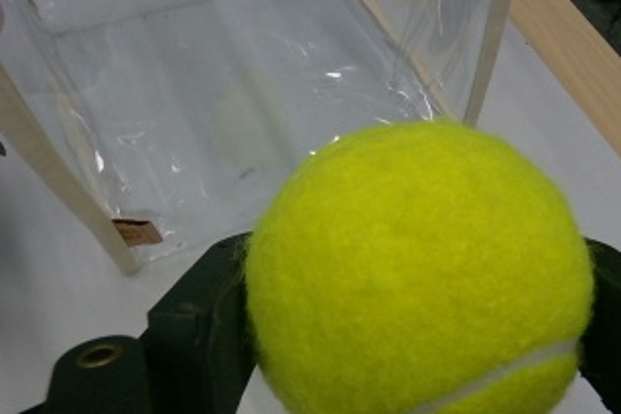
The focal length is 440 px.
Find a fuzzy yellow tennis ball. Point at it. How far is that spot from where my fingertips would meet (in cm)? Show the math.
Where the fingertips would meet: pixel (405, 268), depth ≈ 11.2 cm
Fuzzy yellow tennis ball: pixel (419, 297), depth ≈ 6.8 cm
Ahead = object depth - fingertip depth = 6.8 - 11.2 = -4.4 cm
Right of the fingertips ≈ -0.1 cm
Down from the fingertips ≈ 0.1 cm
Straight-line distance = sqrt(ahead^2 + right^2 + down^2) = sqrt((-4.4)^2 + (-0.1)^2 + 0.1^2) = 4.4 cm
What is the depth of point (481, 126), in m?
0.335
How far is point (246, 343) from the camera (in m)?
0.085
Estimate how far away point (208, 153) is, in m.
0.299
